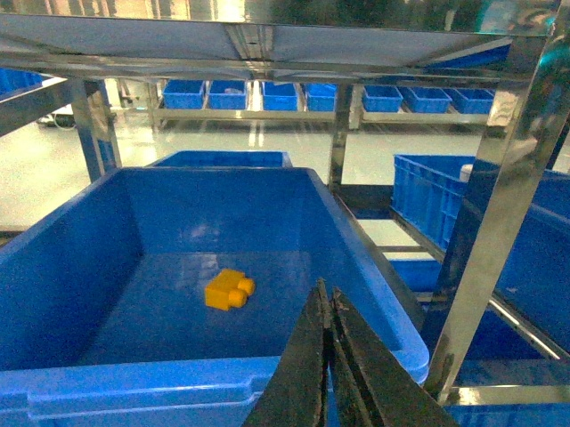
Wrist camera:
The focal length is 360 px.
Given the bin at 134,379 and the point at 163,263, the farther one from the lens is the point at 163,263.
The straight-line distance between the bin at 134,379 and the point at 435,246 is 76.8 centimeters.
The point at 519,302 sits 57.2 centimeters from the camera.
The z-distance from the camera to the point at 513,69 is 25.9 centimeters.
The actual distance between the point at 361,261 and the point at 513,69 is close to 19.4 centimeters.
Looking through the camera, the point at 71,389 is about 19.5 centimeters away.
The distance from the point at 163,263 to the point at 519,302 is 61.0 centimeters.
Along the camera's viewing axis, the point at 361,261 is 33.7 centimeters out.
